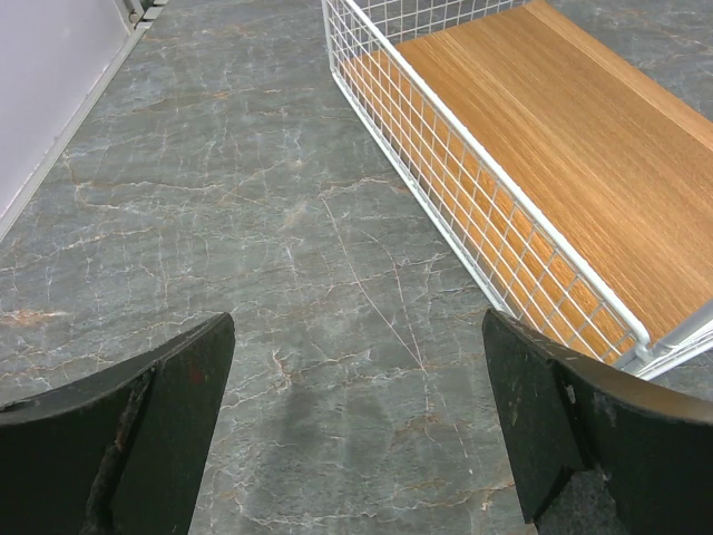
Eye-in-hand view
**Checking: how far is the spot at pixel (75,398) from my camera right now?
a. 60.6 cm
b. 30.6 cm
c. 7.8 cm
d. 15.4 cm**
c

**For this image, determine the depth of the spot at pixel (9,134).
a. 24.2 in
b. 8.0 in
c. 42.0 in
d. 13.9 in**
d

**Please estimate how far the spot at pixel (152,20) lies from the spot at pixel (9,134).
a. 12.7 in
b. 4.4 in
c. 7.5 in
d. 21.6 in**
c

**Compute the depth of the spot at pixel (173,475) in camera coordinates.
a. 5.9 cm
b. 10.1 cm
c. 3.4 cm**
b

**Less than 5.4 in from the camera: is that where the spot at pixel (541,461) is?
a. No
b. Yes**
b

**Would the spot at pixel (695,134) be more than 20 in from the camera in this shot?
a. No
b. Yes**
a

